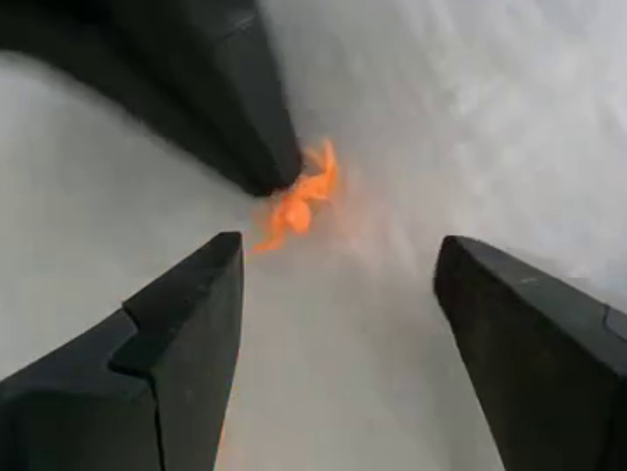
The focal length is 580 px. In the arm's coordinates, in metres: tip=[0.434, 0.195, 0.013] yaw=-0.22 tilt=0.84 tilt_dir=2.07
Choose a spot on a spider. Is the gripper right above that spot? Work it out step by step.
Spider: pixel (299, 201)
Going straight down, the gripper lands at: (394, 272)
Offset right in the picture ≈ -0.022 m
Offset up in the picture ≈ 0.018 m
Picture right, in the arm's axes = (cos(yaw), sin(yaw)) = (cos(-0.22), sin(-0.22)) = (0.976, -0.218)
Picture up, in the arm's axes = (-sin(yaw), cos(yaw)) = (0.218, 0.976)
Move = offset right × picture right + offset up × picture up = -0.022 × (0.976, -0.218) + 0.018 × (0.218, 0.976) = (-0.018, 0.022) m
Target = tip + move = (0.434, 0.195) + (-0.018, 0.022) = (0.416, 0.217) m
Distance to move = √((-0.018)² + 0.022²) = 0.028 m
Lined up (within 0.02 m)? 0.028 ≥ 0.02, so no
